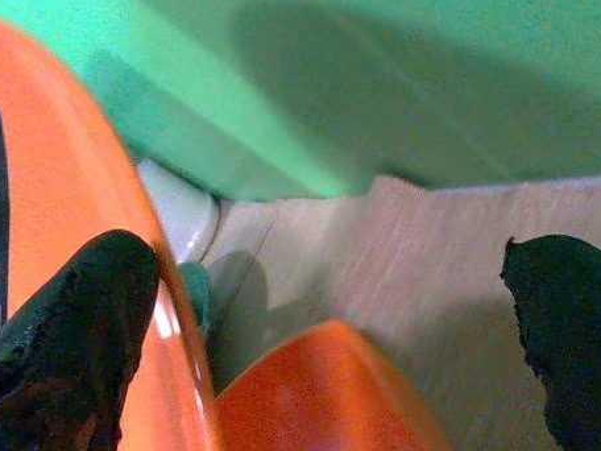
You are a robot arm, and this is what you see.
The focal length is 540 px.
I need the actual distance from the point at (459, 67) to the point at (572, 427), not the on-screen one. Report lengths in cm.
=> Roughly 13.4 cm.
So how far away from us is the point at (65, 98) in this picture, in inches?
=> Roughly 5.3 in.
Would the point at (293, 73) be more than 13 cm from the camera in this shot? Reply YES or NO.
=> YES.
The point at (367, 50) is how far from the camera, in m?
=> Roughly 0.197 m.
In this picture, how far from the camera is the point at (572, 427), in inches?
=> Roughly 3.1 in.
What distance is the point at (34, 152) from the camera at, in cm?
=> Roughly 15.1 cm.
